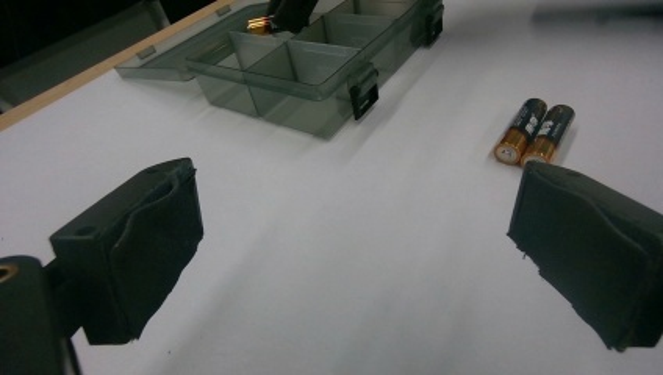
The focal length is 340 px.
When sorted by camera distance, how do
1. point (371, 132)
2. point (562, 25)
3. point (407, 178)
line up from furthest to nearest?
point (562, 25) > point (371, 132) > point (407, 178)

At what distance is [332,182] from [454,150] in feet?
0.250

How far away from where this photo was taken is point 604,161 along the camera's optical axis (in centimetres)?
18.2

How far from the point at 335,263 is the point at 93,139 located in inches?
9.48

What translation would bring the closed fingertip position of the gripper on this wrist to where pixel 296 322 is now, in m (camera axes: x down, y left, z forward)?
(0.056, 0.025, 0.035)

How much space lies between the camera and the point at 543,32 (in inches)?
11.46

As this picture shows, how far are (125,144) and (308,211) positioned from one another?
0.571 feet

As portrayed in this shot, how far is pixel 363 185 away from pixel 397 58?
131 mm

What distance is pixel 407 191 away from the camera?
18.8 cm

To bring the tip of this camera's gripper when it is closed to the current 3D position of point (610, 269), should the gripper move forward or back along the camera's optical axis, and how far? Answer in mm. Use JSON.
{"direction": "back", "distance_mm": 48}

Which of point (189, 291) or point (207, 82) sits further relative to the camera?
point (207, 82)

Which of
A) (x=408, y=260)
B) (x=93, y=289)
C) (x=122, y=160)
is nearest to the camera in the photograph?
(x=93, y=289)

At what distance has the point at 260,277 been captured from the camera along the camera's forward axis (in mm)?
164

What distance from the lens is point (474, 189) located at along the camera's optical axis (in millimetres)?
182

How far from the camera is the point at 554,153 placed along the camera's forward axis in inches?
7.02

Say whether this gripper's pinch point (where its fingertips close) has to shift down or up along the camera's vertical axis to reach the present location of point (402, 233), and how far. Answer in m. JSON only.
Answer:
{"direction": "down", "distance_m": 0.021}

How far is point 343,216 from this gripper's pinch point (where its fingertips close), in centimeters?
7.2

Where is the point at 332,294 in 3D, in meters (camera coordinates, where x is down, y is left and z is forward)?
(0.048, 0.000, 0.153)

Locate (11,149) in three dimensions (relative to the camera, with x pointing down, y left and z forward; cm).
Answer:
(-3.3, 27.1, 28.6)

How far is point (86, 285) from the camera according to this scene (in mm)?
62

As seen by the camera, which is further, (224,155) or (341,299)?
(224,155)

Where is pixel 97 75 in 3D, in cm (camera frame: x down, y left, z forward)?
(-13.9, 29.0, 41.7)

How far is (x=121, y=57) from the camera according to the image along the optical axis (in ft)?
1.468

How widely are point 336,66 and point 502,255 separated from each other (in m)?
0.162

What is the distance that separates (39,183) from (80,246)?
0.826ft

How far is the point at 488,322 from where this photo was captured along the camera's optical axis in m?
0.134

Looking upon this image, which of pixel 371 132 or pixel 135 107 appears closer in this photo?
pixel 371 132
